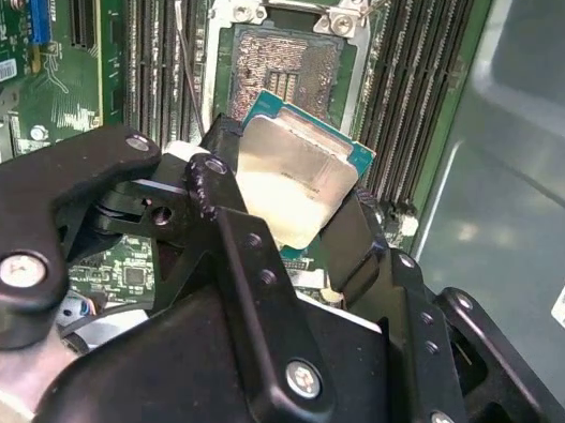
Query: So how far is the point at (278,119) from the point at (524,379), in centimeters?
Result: 9.7 cm
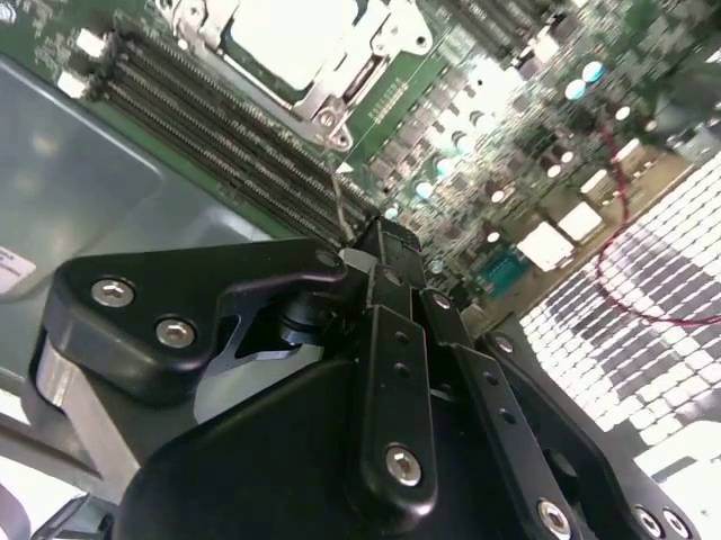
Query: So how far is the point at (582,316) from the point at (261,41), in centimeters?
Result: 18.0 cm
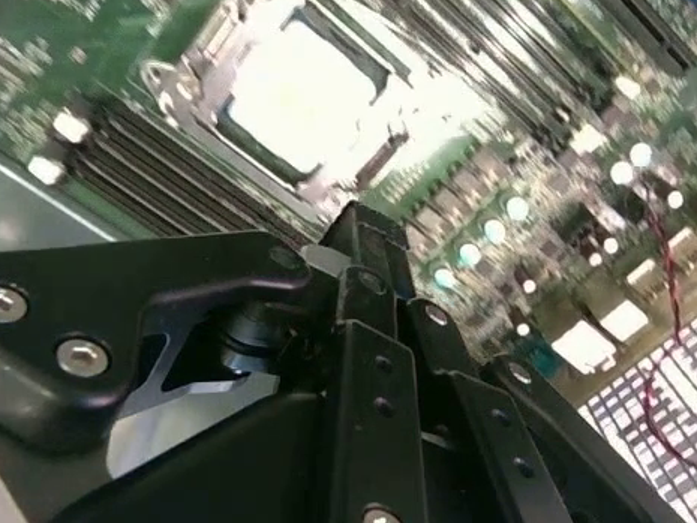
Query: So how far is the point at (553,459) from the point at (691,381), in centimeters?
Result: 17.6 cm
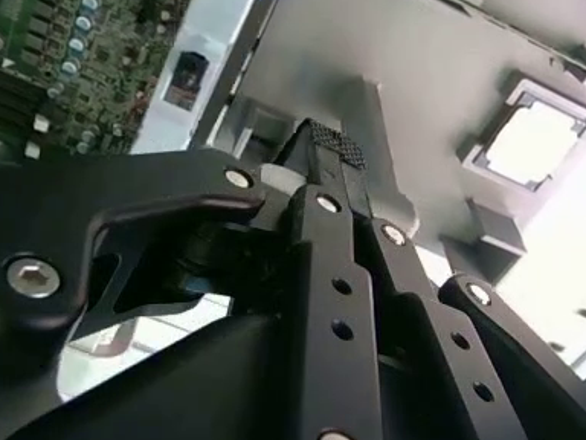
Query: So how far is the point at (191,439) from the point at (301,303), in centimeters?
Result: 2.7 cm
